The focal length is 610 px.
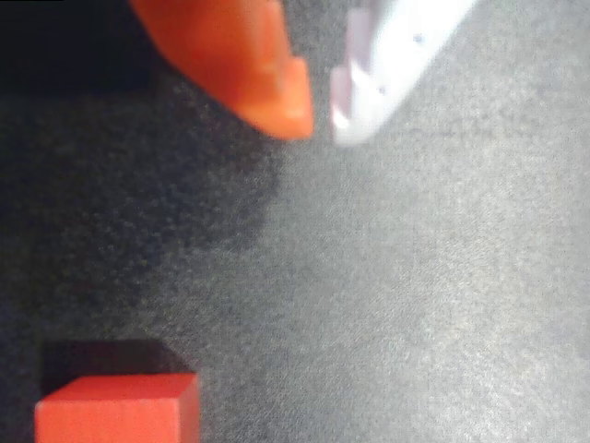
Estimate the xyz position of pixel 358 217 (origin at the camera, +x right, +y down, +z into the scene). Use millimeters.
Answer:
(9, 0, 128)

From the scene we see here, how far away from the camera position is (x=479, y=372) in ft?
0.42

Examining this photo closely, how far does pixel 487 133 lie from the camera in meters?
0.13

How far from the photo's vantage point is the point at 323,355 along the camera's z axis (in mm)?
128

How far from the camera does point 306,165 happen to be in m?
0.13

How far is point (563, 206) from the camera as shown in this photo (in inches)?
5.12

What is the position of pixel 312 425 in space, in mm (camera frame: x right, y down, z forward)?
(-1, 44, 128)

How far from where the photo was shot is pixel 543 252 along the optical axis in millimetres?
130

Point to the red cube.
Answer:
(115, 408)

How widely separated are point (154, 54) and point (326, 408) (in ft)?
0.27

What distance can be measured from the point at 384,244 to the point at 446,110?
32mm

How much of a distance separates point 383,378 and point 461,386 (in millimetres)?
17

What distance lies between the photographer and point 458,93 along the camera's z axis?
12.9 centimetres

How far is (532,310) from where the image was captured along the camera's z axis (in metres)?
0.13
